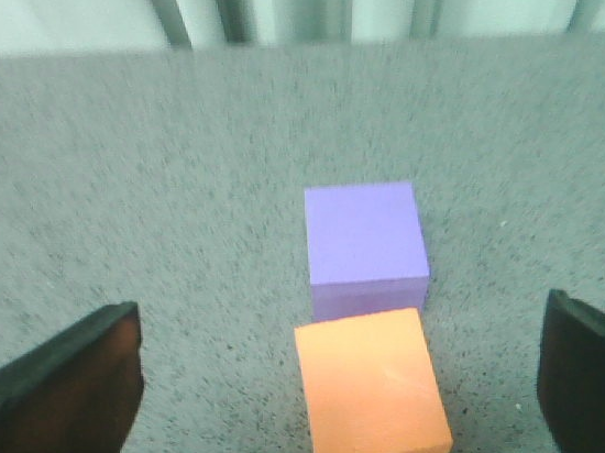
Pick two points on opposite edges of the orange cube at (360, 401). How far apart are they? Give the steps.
Actual size ≈ 5.6 cm
Opposite edges: (308, 410), (437, 388)
Apparent size = sqrt((437 - 308)^2 + (410 - 388)^2) = 131 px
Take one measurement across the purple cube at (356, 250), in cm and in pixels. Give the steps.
Actual size ≈ 5.9 cm
Opposite edges: (309, 255), (423, 245)
Apparent size = sqrt((423 - 309)^2 + (255 - 245)^2) = 114 px
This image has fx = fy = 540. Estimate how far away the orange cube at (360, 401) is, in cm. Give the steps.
Depth = focal length * actual size / apparent size = 540 * 5.6 / 131 = 23.1 cm
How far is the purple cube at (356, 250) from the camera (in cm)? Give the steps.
Depth = focal length * actual size / apparent size = 540 * 5.9 / 114 = 27.9 cm
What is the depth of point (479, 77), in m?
0.448
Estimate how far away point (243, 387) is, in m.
0.294
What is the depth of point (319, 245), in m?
0.278
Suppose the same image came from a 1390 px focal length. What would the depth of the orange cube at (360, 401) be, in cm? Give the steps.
Depth = focal length * actual size / apparent size = 1390 * 5.6 / 131 = 59.4 cm
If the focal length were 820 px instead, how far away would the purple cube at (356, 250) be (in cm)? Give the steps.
Depth = focal length * actual size / apparent size = 820 * 5.9 / 114 = 42.4 cm
